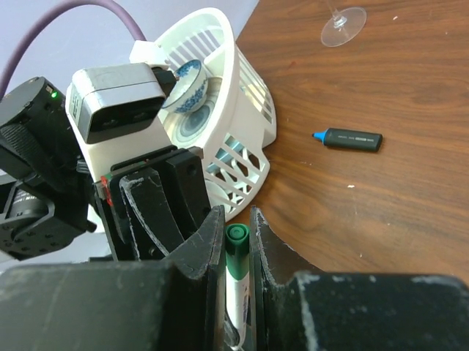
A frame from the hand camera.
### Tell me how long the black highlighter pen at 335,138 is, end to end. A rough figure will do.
10 centimetres, roughly.

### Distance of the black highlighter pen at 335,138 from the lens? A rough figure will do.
39 centimetres from the camera.

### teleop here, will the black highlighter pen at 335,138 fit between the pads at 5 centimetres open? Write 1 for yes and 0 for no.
1

